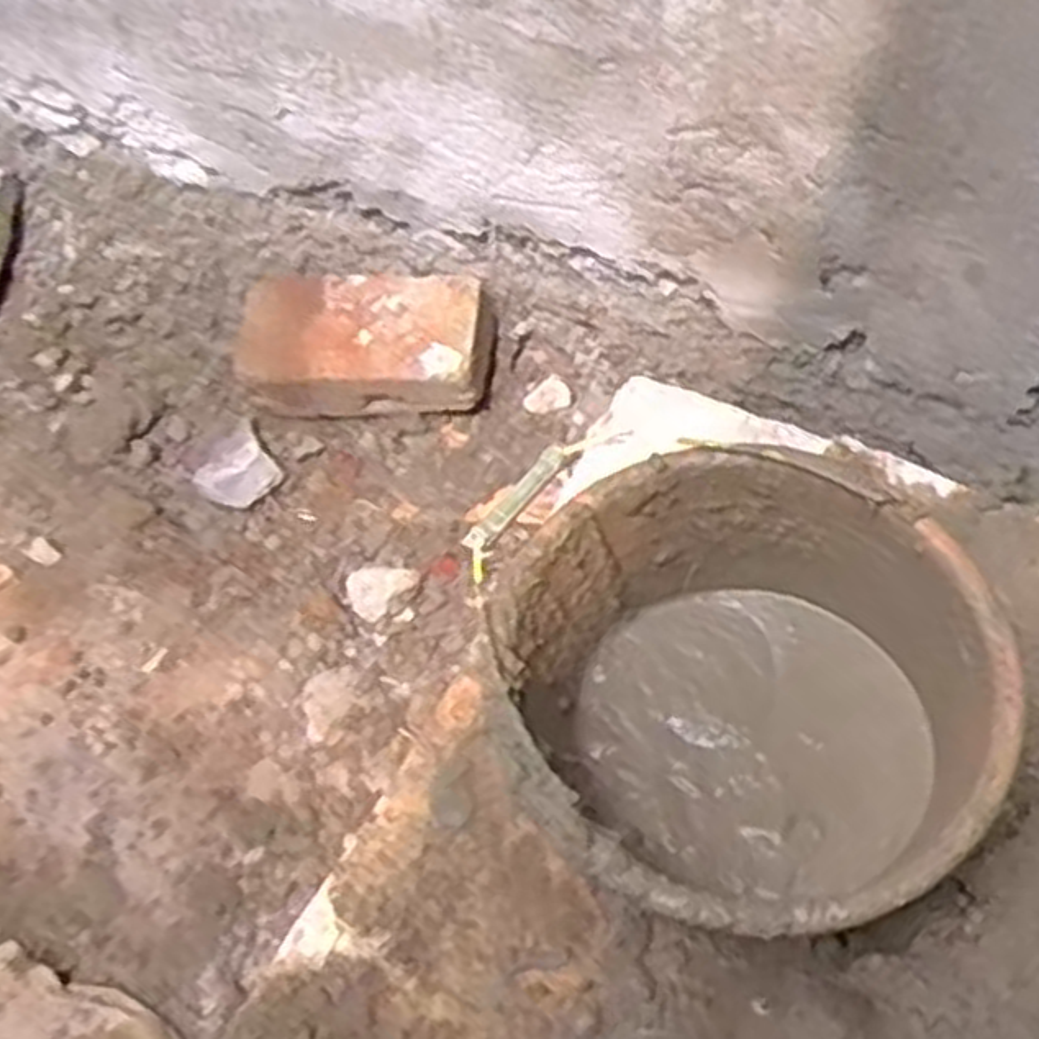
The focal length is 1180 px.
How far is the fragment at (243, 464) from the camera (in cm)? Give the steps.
Edge pixels: (197, 492), (262, 443)
Physical size: about 6.7 cm
Apparent size = sqrt((262 - 197)^2 + (492 - 443)^2) = 81 px
Distance = focal length * physical size / apparent size = 1180 * 6.7 / 81 = 97.6 cm
